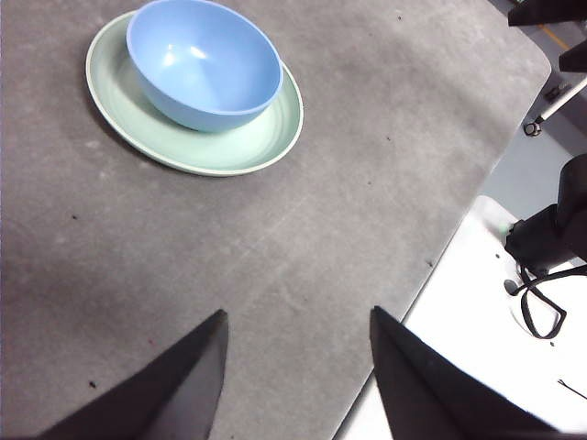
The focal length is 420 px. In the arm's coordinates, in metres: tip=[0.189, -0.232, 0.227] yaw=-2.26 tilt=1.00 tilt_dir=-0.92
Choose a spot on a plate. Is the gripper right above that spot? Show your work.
Plate: at (267, 137)
Where the gripper would land: (201, 425)
Error right in the image ≈ 0.029 m
Error up in the image ≈ 0.262 m
Image right, in the arm's axes = (cos(yaw), sin(yaw)) = (cos(-2.26), sin(-2.26)) = (-0.636, -0.772)
Image up, in the arm's axes = (-sin(yaw), cos(yaw)) = (0.772, -0.636)
Move = error right × image right + error up × image up = 0.029 × (-0.636, -0.772) + 0.262 × (0.772, -0.636) = (0.184, -0.189) m
Goal = tip + move = (0.189, -0.232) + (0.184, -0.189) = (0.373, -0.421) m
Distance to move = √(0.184² + (-0.189)²) = 0.264 m
Lined up (within 0.02 m)? 0.264 ≥ 0.02, so no
